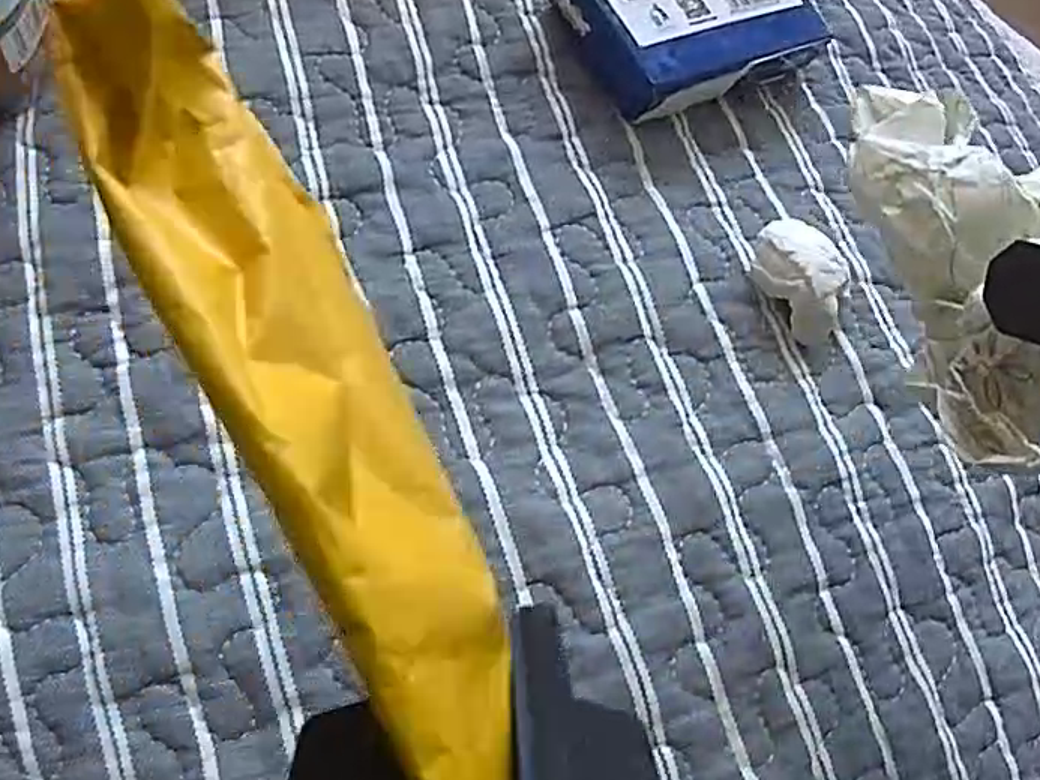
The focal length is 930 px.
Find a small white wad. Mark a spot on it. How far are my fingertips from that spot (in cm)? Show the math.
Where the fingertips would meet: pixel (466, 645), depth ≈ 13.1 cm
Small white wad: pixel (802, 270), depth ≈ 26.3 cm
Ahead = object depth − fingertip depth = 26.3 − 13.1 = 13.2 cm
Right of the fingertips ≈ 10.0 cm
Down from the fingertips ≈ -7.5 cm
Straight-line distance = √(ahead² + right² + down²) = √(13.2² + 10.0² + (-7.5)²) = 18.2 cm
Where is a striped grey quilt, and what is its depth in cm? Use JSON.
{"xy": [809, 662], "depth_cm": 23.5}
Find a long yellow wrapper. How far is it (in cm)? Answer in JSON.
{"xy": [270, 345], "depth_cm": 8.0}
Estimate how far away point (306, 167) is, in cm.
26.4
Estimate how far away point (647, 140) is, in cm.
29.9
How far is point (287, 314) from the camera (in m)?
0.082
